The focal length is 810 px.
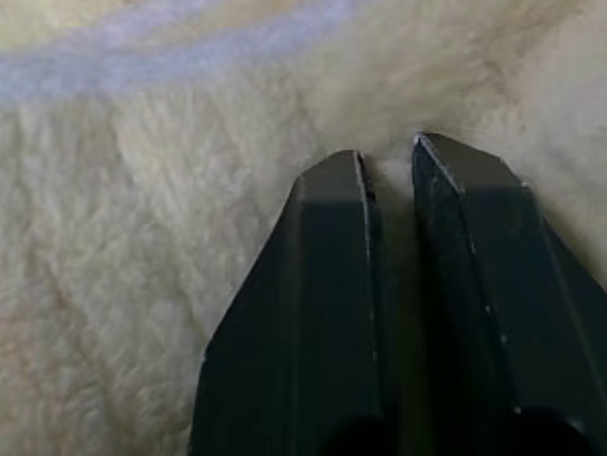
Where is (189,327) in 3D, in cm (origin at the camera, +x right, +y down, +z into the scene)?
(-1.1, 1.0, 8.3)

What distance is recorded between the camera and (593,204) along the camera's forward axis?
85 mm

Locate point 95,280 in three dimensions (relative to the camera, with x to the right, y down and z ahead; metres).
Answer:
(-0.022, 0.005, 0.086)

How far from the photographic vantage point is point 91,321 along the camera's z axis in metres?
0.084

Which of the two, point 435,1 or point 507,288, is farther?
point 435,1

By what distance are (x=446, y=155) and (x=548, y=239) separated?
0.017 metres

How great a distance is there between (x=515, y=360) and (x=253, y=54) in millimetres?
52

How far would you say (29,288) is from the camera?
3.35 inches

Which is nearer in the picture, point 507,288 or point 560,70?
point 507,288

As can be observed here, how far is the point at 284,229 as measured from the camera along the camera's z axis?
0.242ft

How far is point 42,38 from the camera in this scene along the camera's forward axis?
10.5 centimetres

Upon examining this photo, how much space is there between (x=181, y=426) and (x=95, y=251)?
2.1 centimetres

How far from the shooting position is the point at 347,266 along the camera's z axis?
0.227 ft

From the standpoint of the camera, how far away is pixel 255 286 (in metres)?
0.069

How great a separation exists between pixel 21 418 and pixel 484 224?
47mm

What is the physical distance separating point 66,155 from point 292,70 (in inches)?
1.10

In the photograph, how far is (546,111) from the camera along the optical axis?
91mm

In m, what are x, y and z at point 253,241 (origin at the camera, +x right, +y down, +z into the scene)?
(-0.005, 0.001, 0.087)

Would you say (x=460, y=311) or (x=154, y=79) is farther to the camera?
(x=154, y=79)

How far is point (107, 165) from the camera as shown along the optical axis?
3.60 inches

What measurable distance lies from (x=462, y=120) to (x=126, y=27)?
1.77 inches
